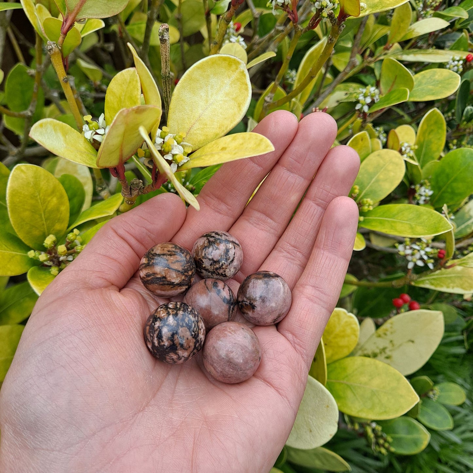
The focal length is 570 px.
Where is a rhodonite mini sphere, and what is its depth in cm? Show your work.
Position in the image: (231, 352)
Opposite edges: (231, 321), (231, 383)
Span in pixels = 383 - 321 = 62 px
Physical span ~ 2.9 cm
Distance = focal length * physical span / span in pixels = 570 * 2.9 / 62 = 26.7 cm
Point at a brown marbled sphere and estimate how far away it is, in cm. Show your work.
Position in the image: (174, 332)
Opposite edges: (154, 356), (194, 308)
Span in pixels = sqrt((194 - 154)**2 + (356 - 308)**2) = 62 px
Physical span ~ 2.9 cm
Distance = focal length * physical span / span in pixels = 570 * 2.9 / 62 = 26.7 cm
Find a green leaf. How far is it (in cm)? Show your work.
Position in the image: (369, 388)
Opposite edges: (328, 374), (415, 403)
Span in pixels = sqrt((415 - 328)**2 + (403 - 374)**2) = 92 px
Physical span ~ 5.2 cm
Distance = focal length * physical span / span in pixels = 570 * 5.2 / 92 = 32.2 cm
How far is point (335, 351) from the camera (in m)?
0.330
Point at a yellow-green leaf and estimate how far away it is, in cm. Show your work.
Position in the image: (229, 150)
Opposite edges: (179, 167), (269, 140)
Span in pixels = sqrt((269 - 179)**2 + (167 - 140)**2) = 94 px
Physical span ~ 3.7 cm
Distance = focal length * physical span / span in pixels = 570 * 3.7 / 94 = 22.4 cm
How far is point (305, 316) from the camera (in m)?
0.298
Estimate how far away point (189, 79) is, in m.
0.246
